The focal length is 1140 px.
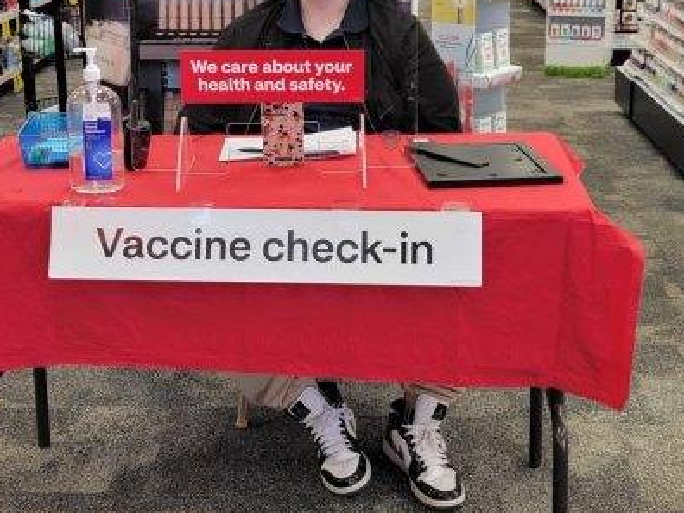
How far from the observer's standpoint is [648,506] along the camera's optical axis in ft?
10.8

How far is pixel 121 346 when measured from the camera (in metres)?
2.76

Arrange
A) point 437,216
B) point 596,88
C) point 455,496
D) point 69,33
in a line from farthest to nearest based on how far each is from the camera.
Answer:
point 596,88, point 69,33, point 455,496, point 437,216

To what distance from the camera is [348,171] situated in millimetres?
2838

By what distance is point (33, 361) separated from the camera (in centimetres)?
278

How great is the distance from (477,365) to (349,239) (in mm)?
440

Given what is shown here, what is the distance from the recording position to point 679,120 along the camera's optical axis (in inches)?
269

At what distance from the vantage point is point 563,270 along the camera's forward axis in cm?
259

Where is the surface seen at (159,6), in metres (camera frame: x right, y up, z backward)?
(-0.83, 1.15, -5.12)

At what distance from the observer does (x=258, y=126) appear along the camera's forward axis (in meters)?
3.48

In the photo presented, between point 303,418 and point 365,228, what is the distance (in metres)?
0.98

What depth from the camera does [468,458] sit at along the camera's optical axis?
3.56m

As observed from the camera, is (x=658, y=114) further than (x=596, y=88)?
No

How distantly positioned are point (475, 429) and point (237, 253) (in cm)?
146

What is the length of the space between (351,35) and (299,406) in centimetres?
111

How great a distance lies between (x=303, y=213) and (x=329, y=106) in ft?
2.91

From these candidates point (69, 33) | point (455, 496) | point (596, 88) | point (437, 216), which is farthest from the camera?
point (596, 88)

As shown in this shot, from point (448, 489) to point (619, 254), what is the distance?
1.00m

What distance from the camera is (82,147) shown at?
285 cm

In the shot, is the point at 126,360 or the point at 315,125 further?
the point at 315,125

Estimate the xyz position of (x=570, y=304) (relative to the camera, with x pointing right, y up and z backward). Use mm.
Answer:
(517, -107, -2630)

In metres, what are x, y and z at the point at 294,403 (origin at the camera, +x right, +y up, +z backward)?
(-0.14, -0.42, -3.33)

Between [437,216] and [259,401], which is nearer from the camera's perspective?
[437,216]
